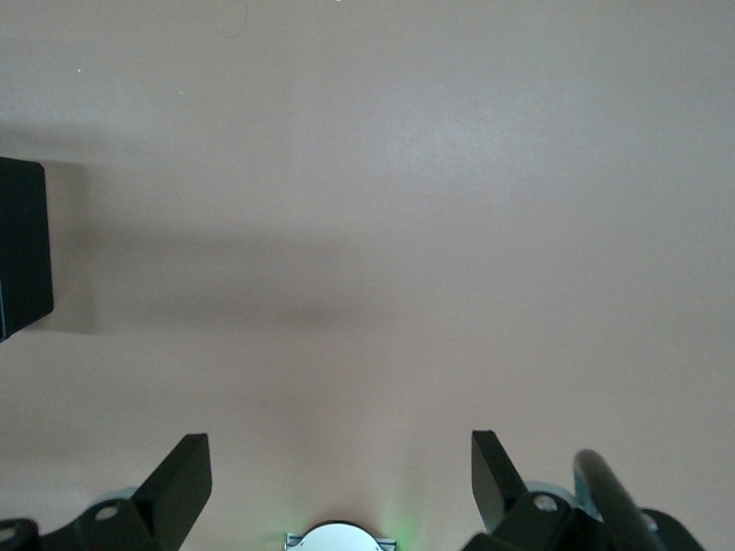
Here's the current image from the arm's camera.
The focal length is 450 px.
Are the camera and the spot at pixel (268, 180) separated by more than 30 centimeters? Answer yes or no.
Yes.
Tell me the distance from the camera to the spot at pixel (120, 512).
10.3 centimeters.
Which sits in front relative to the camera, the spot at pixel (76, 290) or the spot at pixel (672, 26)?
The spot at pixel (672, 26).
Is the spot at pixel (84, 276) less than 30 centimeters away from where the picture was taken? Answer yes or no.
No.
